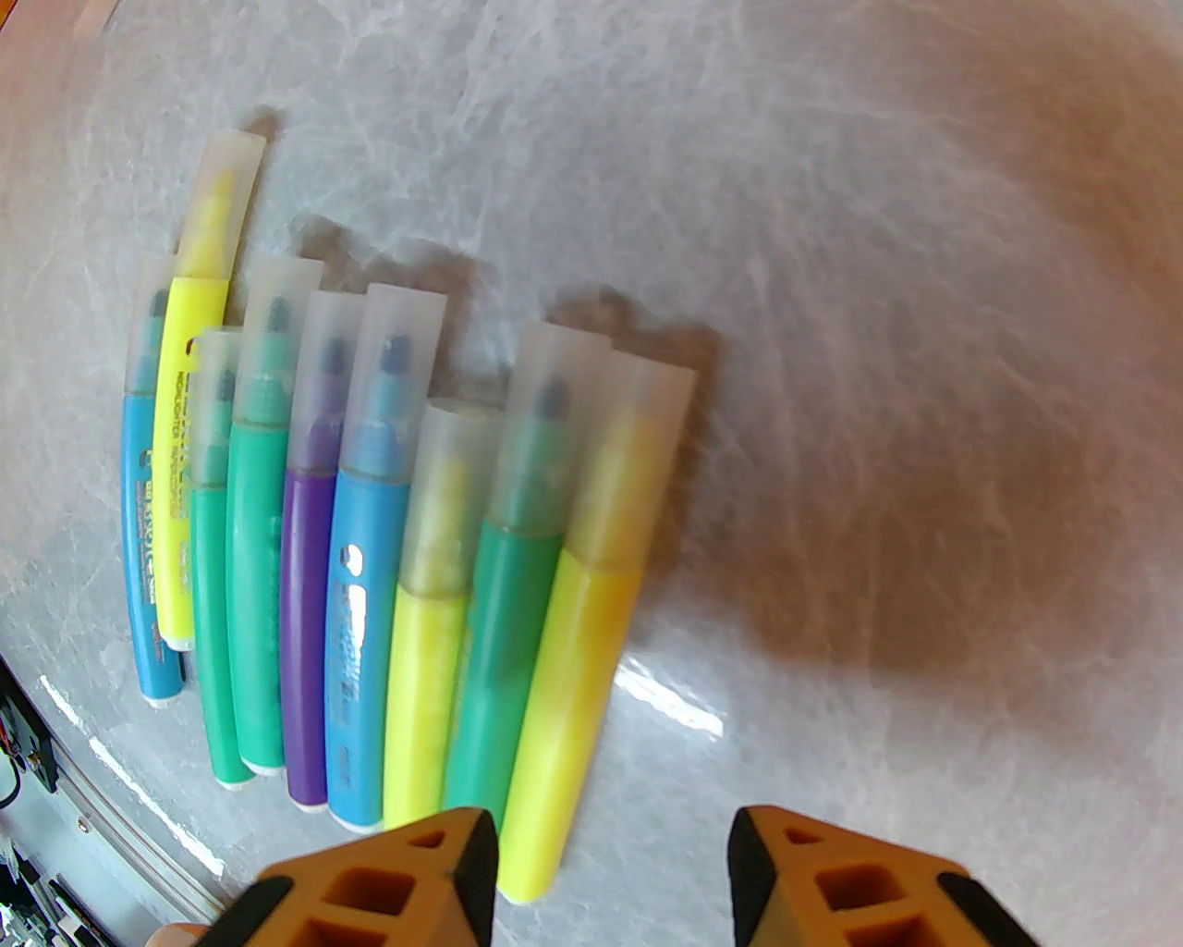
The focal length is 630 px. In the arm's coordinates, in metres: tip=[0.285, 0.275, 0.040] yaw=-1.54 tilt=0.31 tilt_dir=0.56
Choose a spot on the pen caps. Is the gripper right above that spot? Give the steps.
Pen caps: at (404, 325)
Spot straight below the gripper: (635, 707)
Gap right in the picture ≈ -0.041 m
Gap up in the picture ≈ 0.077 m
Picture right, in the arm's axes = (cos(yaw), sin(yaw)) = (cos(-1.54), sin(-1.54)) = (0.031, -1.000)
Picture up, in the arm's axes = (-sin(yaw), cos(yaw)) = (1.000, 0.031)
Move = gap right × picture right + gap up × picture up = -0.041 × (0.031, -1.000) + 0.077 × (1.000, 0.031) = (0.076, 0.043) m
Target = tip + move = (0.285, 0.275) + (0.076, 0.043) = (0.361, 0.318) m
Length of the move = √(0.076² + 0.043²) = 0.087 m
Lined up (within 0.02 m)? 0.087 ≥ 0.02, so no
